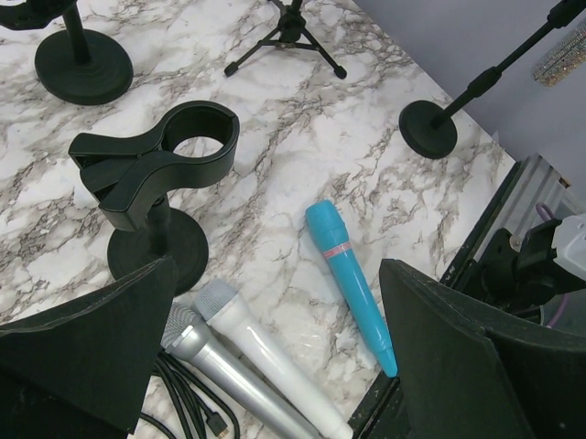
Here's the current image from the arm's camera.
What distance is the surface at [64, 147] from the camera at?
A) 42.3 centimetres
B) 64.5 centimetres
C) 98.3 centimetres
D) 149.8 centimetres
A

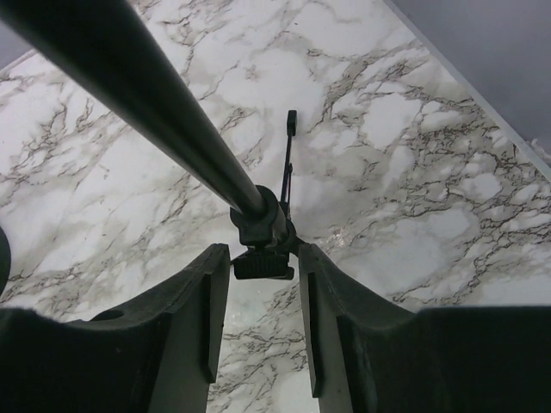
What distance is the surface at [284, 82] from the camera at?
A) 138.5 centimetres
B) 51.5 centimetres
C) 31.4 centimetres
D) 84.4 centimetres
C

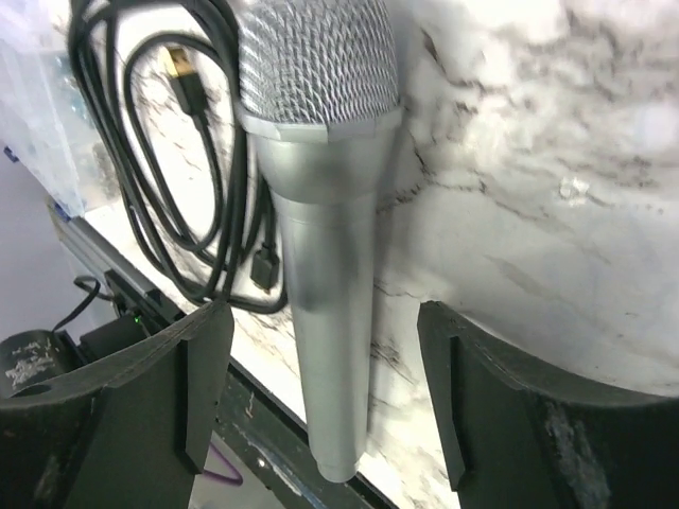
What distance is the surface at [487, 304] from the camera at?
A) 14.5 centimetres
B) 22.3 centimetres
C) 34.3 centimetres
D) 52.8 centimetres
A

